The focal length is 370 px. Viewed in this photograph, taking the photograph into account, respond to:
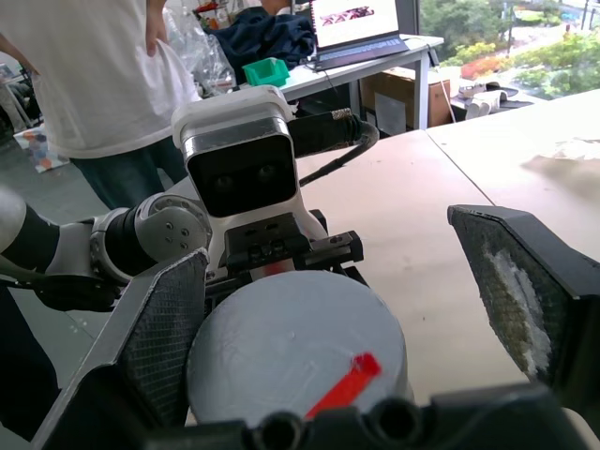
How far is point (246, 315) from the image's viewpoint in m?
0.084

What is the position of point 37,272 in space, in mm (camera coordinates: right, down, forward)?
(-190, 35, 271)

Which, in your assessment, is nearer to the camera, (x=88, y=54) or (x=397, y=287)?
(x=397, y=287)

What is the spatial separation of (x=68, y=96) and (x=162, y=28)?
28.4 cm

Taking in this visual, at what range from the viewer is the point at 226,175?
0.468 ft

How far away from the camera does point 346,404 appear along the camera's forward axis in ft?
0.217

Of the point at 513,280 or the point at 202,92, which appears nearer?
the point at 513,280

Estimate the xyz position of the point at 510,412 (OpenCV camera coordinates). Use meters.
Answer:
(0.025, 0.022, 0.043)

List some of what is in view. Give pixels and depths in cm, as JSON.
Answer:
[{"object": "lid", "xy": [295, 352], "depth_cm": 7.6}, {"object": "person", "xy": [103, 84], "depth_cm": 89.0}]

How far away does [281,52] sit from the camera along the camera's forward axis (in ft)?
4.664

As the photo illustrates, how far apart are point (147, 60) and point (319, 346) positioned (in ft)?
3.334

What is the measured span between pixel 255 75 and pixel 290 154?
1267 mm

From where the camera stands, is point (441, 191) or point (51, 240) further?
point (441, 191)

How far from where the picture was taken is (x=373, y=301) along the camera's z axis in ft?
0.305

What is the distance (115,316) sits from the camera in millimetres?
69

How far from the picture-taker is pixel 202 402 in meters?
0.075

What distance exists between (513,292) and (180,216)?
0.723ft

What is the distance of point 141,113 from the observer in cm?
92.9
